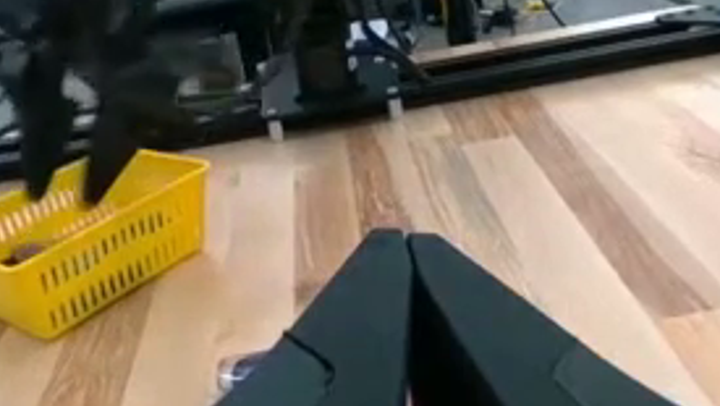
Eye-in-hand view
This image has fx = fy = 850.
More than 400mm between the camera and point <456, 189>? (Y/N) Y
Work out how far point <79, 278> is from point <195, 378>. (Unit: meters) 0.108m
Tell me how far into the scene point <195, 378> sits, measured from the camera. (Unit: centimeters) 43.6cm
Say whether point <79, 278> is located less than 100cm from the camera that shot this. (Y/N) Y
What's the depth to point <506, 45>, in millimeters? 830mm
